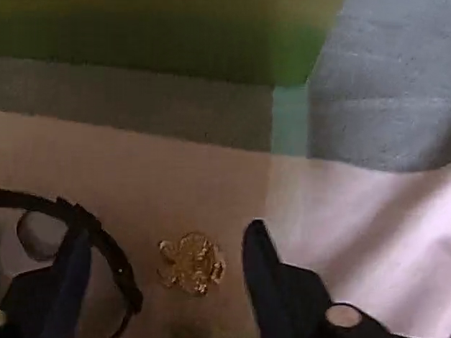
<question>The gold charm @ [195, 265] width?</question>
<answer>0.020 m</answer>
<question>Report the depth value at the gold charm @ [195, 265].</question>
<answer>0.137 m</answer>
